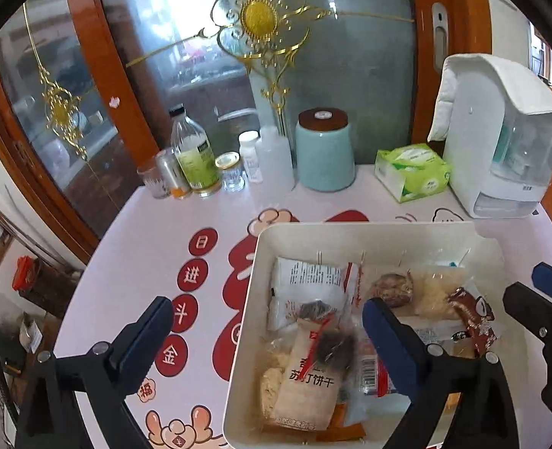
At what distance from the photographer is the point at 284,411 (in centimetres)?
17.1

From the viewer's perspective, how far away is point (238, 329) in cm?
28.3

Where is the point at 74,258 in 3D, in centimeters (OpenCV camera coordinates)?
(-114.6, 18.0, 96.1)

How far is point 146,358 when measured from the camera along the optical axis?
0.070m

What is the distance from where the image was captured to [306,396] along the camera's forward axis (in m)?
0.180

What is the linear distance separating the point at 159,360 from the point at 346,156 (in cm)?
44.2

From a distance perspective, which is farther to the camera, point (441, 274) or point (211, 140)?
point (211, 140)

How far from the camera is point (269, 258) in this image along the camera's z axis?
0.287 metres

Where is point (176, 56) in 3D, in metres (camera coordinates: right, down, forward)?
(-0.194, -0.342, 0.352)

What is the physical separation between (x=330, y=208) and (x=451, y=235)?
21.3cm

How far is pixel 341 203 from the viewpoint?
1.348 ft

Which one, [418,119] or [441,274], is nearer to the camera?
[441,274]

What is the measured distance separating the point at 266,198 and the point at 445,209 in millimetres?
353

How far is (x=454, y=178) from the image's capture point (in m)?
0.349

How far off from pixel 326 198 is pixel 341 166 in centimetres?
6.6

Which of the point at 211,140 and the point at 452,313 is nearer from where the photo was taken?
the point at 452,313

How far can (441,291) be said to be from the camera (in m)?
0.215

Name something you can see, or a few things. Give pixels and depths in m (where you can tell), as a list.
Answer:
- white bin (263,265): 0.267 m
- white towel-covered dispenser (503,140)
- green tissue pack (414,172): 0.350 m
- pink table (176,212): 0.468 m
- teal canister (324,151): 0.373 m
- dark red snowflake packet (475,324)
